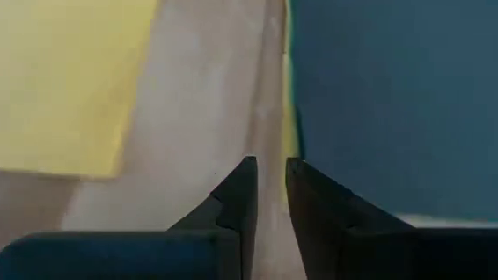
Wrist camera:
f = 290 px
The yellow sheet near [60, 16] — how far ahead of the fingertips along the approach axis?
approx. 1.3 inches
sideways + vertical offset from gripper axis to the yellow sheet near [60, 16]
left 3.6 inches, up 2.2 inches
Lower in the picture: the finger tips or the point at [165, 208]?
the point at [165, 208]
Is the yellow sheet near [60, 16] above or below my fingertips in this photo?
above
